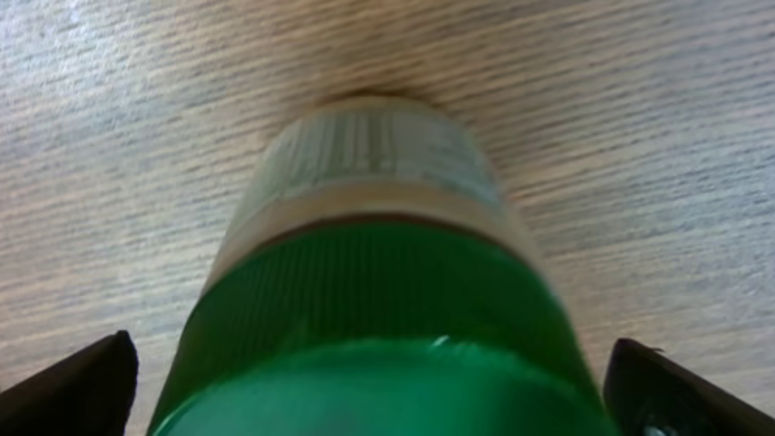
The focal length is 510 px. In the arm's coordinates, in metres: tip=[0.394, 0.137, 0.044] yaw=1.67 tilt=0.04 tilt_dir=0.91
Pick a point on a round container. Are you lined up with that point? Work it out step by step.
Round container: at (377, 343)
Spot straight below the gripper: (366, 211)
Error right in the image ~ 0.001 m
Error up in the image ~ 0.028 m (measured in the arm's xy plane; from this camera angle, the point appears below the landing spot)
Image right, in the arm's axes = (cos(yaw), sin(yaw)) = (cos(1.67), sin(1.67)) = (-0.099, 0.995)
Image up, in the arm's axes = (-sin(yaw), cos(yaw)) = (-0.995, -0.099)
Move = error right * image right + error up * image up = 0.001 * (-0.099, 0.995) + 0.028 * (-0.995, -0.099) = (-0.028, -0.002) m
Target = tip + move = (0.394, 0.137) + (-0.028, -0.002) = (0.366, 0.135) m
Length of the move = sqrt((-0.028)**2 + (-0.002)**2) = 0.028 m
Lined up (within 0.02 m)? 0.028 >= 0.02, so no
